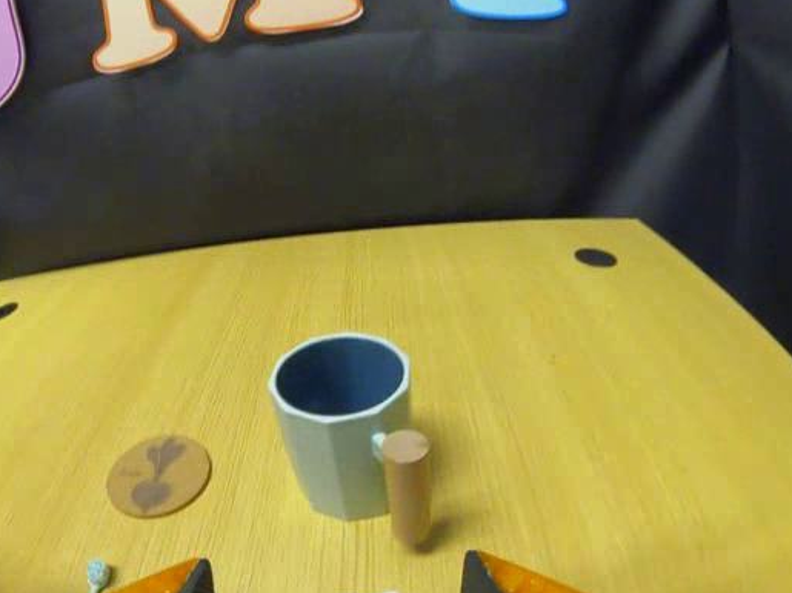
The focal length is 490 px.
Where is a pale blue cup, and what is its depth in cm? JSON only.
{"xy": [337, 384], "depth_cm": 30.6}
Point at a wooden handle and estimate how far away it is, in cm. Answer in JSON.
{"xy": [405, 446], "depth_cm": 21.4}
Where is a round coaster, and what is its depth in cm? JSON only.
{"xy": [159, 477], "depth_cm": 33.1}
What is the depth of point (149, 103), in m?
0.57
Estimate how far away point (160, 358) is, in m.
0.46
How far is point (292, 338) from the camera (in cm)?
46.6
